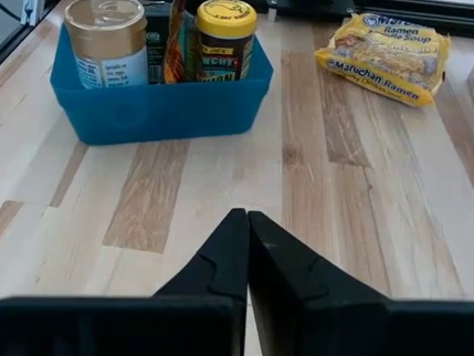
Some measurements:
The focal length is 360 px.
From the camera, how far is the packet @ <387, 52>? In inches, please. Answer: About 15.5 in.
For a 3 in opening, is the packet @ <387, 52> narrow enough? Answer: No.
